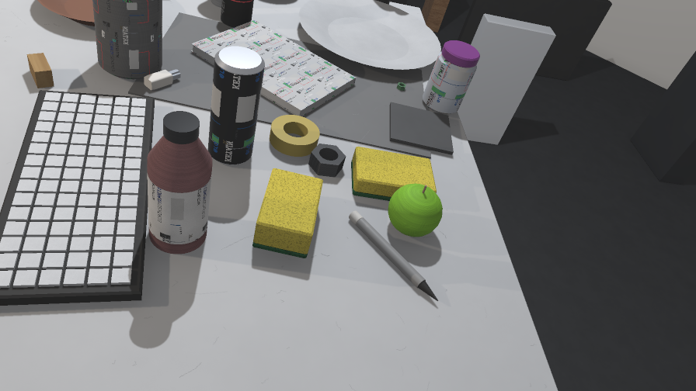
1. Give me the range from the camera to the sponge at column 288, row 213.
55.9 cm
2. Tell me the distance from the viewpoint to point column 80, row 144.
59.4 cm
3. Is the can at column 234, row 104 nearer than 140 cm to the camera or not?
yes
